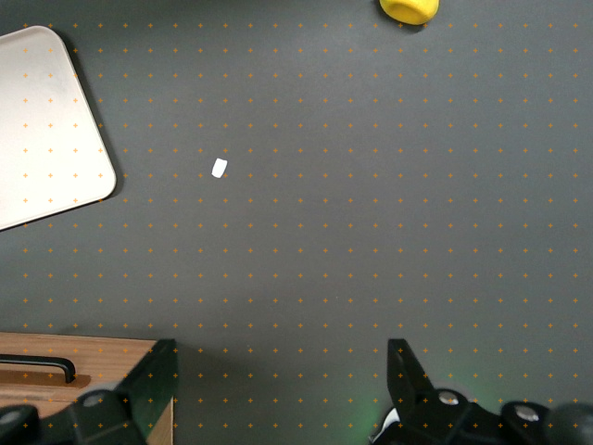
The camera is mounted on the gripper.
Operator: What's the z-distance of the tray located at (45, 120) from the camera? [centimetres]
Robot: 56.0
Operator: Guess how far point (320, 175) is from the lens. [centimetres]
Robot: 58.3
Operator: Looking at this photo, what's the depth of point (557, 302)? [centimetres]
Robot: 62.8
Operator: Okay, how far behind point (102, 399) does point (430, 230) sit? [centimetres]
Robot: 50.4
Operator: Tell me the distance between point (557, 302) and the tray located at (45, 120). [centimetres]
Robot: 91.4
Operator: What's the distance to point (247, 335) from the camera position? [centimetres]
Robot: 63.0
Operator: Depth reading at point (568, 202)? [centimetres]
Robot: 59.6
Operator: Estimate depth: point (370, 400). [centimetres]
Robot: 65.6
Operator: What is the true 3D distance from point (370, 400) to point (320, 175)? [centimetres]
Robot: 42.4
